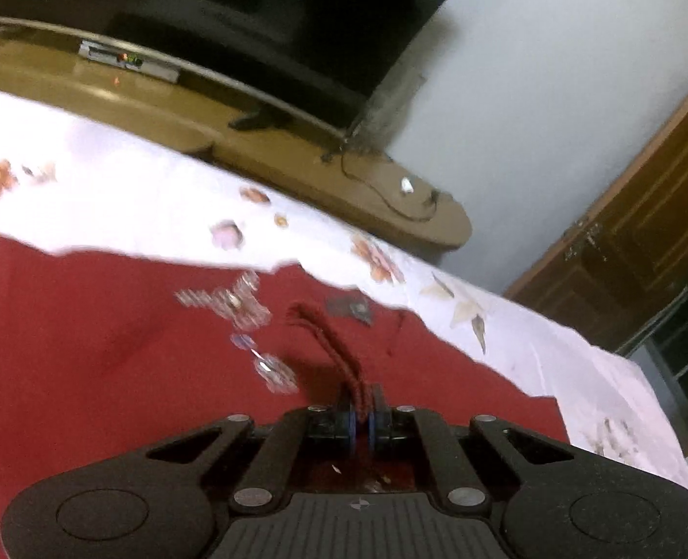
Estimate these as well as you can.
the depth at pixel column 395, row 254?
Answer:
Approximately 43.7 cm.
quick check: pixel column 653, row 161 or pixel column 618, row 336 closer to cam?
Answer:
Pixel column 653, row 161, I think.
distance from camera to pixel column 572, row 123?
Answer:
Roughly 99.6 cm.
